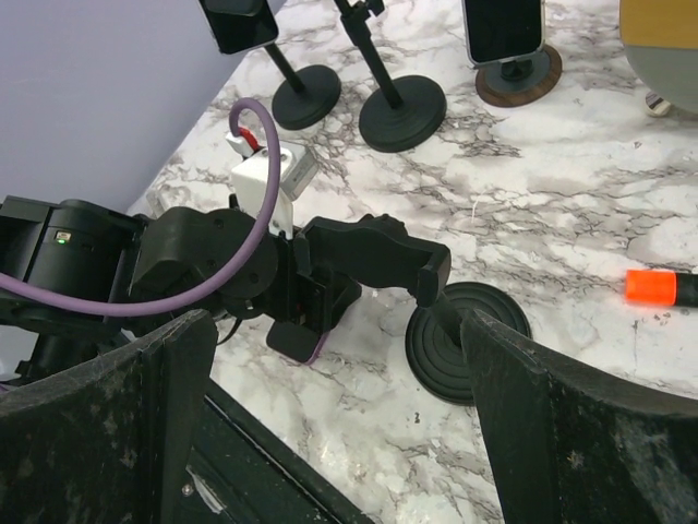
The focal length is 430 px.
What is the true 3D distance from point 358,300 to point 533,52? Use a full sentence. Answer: distance from point 358,300 to point 533,52 is roughly 30.6cm
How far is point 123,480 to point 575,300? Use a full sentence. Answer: The real-world distance between point 123,480 and point 575,300 is approximately 36.8cm.
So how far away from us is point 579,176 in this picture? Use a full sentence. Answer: From the viewpoint of this photo, point 579,176 is 41.2cm away.
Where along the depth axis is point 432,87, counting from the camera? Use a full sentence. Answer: From the viewpoint of this photo, point 432,87 is 52.1cm away.
